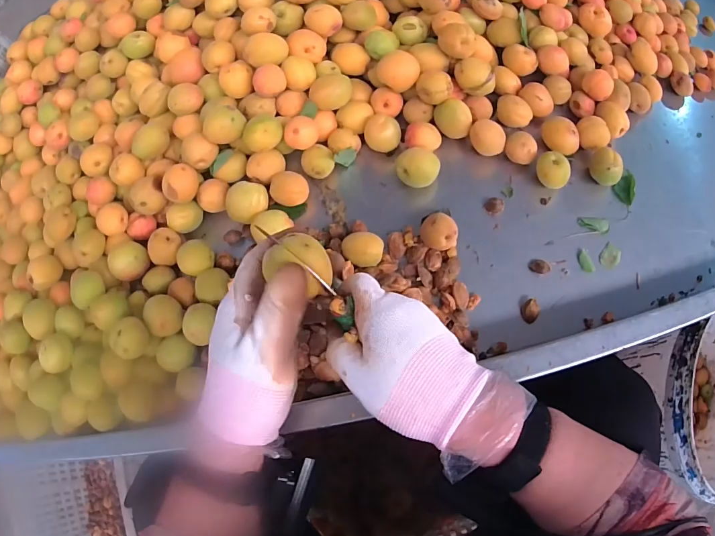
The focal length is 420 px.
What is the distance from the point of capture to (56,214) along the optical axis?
16.87 inches

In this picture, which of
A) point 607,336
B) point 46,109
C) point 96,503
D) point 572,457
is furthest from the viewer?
point 96,503

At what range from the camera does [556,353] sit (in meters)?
0.329

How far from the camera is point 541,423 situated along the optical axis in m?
0.236

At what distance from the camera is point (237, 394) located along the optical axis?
0.773 feet

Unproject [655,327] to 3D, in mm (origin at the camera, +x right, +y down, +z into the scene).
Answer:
(297, 45, 328)

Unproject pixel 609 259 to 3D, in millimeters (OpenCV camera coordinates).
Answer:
(284, -19, 403)

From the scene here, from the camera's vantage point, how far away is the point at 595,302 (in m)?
0.390

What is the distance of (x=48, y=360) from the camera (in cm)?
34.8

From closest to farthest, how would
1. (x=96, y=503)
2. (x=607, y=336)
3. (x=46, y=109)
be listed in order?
(x=607, y=336) < (x=46, y=109) < (x=96, y=503)

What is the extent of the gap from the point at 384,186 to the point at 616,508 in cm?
38.6

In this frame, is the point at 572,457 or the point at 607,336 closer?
the point at 572,457

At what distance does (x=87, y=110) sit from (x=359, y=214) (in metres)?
0.421

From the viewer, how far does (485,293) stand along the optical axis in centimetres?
40.4

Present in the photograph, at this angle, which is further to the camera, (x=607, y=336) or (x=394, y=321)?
(x=607, y=336)

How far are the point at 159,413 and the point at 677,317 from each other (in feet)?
1.772

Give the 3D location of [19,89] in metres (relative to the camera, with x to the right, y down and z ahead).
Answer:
(-0.492, -0.300, 0.430)

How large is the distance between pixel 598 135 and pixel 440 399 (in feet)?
1.267

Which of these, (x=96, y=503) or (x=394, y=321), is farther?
(x=96, y=503)

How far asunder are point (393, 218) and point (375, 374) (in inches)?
9.45

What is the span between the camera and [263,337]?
0.241m

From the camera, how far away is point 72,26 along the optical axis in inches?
16.31

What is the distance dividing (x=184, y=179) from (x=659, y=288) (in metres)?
0.549
